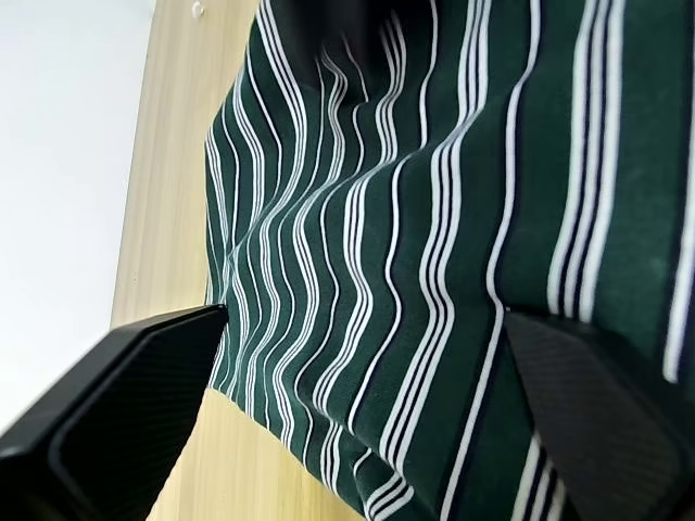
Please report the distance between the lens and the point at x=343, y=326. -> Estimated at 5.1 in.
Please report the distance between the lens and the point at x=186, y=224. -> Estimated at 14.5 in.
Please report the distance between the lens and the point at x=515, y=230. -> Estimated at 3.4 in.
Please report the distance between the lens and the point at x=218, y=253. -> Estimated at 10.2 in.
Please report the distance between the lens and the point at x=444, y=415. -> Estimated at 3.6 in.
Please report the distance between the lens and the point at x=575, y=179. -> Estimated at 3.2 in.
